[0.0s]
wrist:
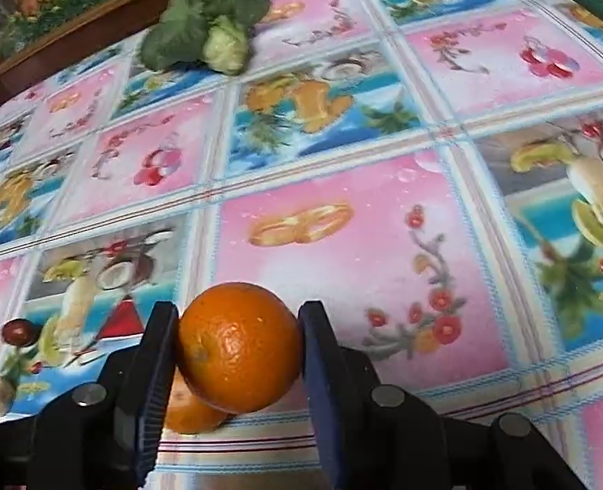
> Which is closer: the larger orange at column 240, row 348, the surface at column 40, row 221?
larger orange at column 240, row 348
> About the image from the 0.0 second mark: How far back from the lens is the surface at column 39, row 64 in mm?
1075
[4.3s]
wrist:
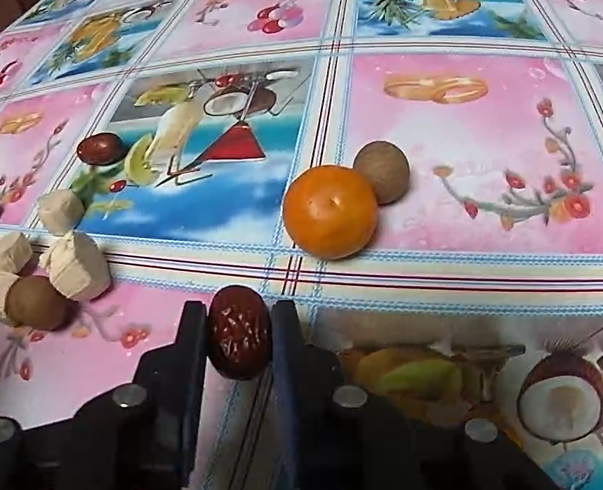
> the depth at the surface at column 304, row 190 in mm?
137
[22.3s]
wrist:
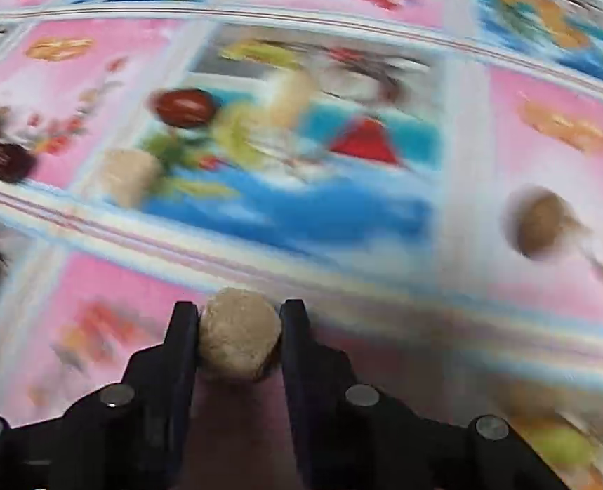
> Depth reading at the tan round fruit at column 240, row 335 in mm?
116
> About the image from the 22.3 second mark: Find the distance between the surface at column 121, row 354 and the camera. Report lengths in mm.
122
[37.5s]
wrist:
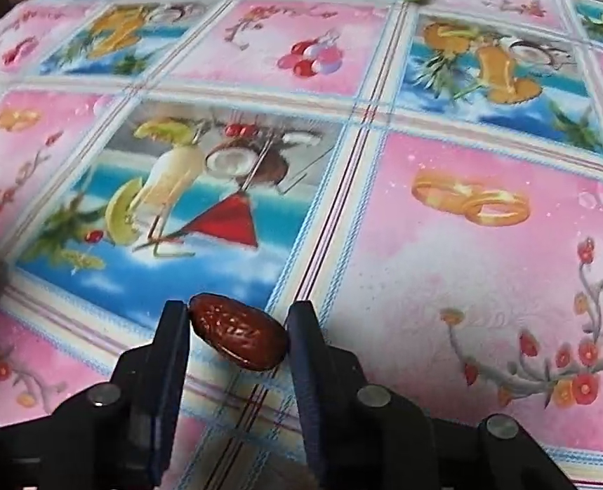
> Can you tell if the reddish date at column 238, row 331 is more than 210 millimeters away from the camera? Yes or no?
No.
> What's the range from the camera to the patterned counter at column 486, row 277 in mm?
148
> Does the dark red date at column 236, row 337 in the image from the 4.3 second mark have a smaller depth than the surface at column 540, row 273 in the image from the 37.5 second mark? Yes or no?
Yes.
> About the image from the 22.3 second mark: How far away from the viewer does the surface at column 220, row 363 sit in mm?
114
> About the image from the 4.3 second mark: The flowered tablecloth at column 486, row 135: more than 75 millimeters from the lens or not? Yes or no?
Yes.
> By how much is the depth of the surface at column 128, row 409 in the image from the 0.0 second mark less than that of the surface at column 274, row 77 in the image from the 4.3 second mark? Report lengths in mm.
147
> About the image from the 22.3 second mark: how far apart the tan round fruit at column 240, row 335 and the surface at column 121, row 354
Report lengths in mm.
40
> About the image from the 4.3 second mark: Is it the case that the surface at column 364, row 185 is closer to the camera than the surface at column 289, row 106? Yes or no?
Yes.
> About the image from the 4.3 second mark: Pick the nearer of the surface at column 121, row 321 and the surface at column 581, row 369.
surface at column 581, row 369
